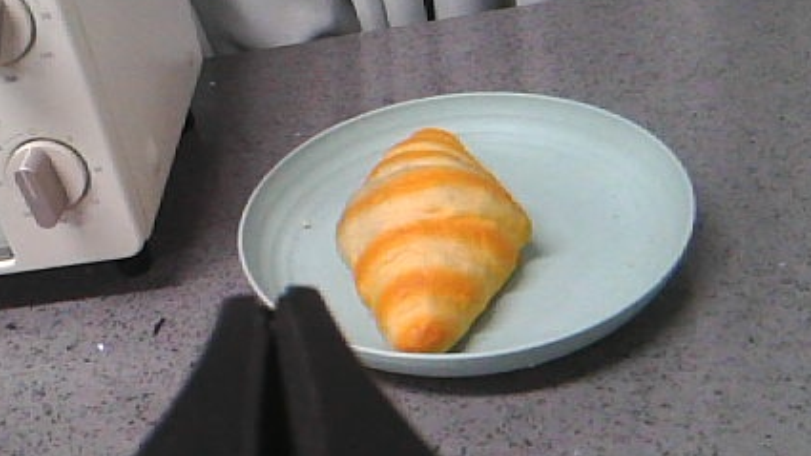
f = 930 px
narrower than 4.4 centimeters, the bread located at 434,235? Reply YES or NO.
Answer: NO
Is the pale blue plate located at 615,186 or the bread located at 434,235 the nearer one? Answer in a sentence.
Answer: Weighing the pale blue plate located at 615,186 against the bread located at 434,235 for camera distance, the nearer is the bread.
